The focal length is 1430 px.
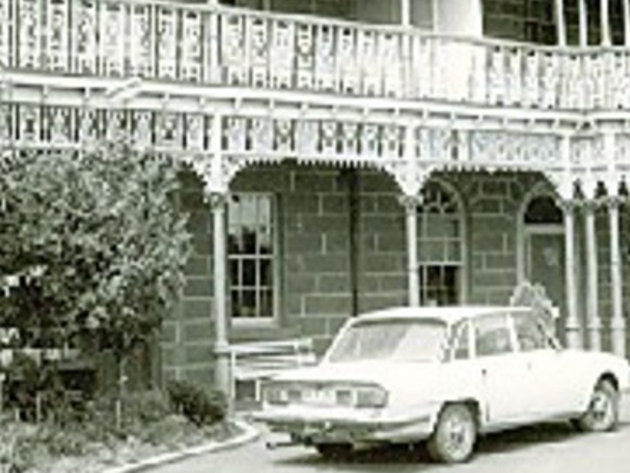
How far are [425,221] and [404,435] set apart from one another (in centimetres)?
1104

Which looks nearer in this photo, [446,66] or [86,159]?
[86,159]

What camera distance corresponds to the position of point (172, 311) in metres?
20.8

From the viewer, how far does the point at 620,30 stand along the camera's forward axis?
89.3ft

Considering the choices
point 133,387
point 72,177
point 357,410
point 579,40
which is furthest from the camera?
point 579,40

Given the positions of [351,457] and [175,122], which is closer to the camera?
[351,457]

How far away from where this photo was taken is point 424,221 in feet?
80.2

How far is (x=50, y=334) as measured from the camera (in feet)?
52.6

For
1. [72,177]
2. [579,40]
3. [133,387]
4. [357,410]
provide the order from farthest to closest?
[579,40] → [133,387] → [72,177] → [357,410]

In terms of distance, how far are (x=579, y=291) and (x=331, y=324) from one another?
5118mm

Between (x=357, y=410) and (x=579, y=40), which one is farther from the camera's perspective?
(x=579, y=40)

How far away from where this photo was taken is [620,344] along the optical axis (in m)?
22.7

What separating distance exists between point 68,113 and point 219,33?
8.70 feet

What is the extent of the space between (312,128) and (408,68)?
6.94ft

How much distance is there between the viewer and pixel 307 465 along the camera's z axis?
47.6 ft

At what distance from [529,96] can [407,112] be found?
2661 mm

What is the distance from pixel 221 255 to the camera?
1854 centimetres

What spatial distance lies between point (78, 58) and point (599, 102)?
9.21 meters

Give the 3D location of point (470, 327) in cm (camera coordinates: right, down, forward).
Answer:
(159, 93, 1467)

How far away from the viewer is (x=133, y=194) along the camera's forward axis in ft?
53.9

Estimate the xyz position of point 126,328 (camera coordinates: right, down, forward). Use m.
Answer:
(-2.13, 1.04, 16.41)

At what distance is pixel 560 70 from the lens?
22.9 meters

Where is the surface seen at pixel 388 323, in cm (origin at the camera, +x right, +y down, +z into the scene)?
(77, 91, 1505)
